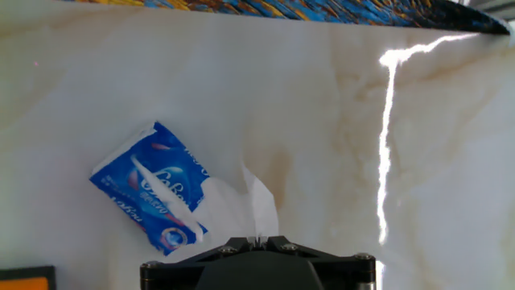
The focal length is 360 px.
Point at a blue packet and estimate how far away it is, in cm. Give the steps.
Location: (154, 146)
Edge pixels: (131, 218), (193, 157)
Size in the image = sqrt((193 - 131)^2 + (218 - 157)^2) = 87 px
Real size: about 10.3 cm
Depth = focal length * real size / size in the image = 360 * 10.3 / 87 = 42.6 cm
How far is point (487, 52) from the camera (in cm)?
55.4
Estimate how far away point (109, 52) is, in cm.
42.3
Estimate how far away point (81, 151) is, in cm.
42.9
